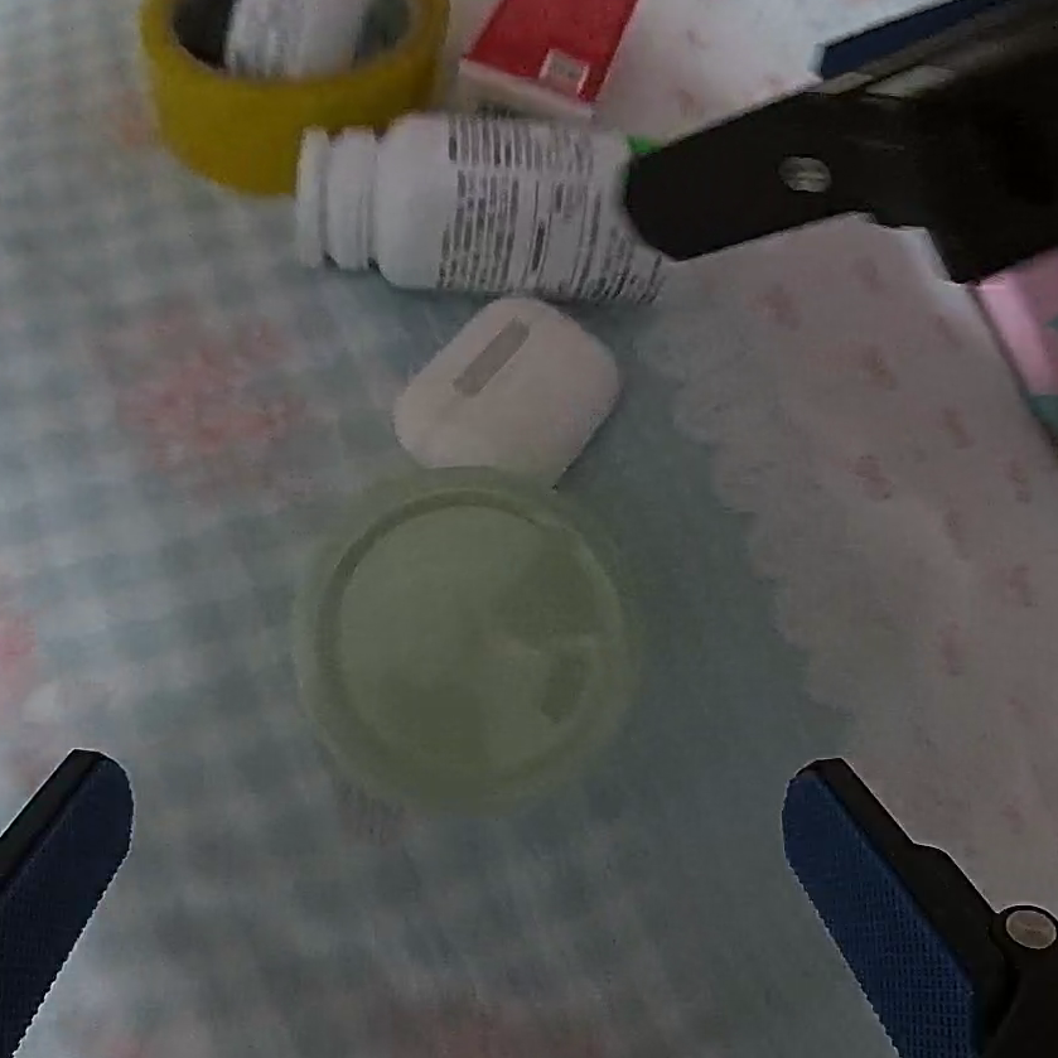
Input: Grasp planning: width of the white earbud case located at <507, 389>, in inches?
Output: 1.6 inches
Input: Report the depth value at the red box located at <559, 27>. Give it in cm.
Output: 19.2 centimetres
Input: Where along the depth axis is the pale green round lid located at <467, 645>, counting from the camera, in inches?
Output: 6.5 inches
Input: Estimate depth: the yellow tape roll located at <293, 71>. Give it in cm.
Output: 17.8 centimetres
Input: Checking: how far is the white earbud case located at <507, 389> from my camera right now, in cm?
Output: 17.8 centimetres
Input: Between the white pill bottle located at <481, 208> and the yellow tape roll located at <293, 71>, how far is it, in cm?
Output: 6.8 centimetres
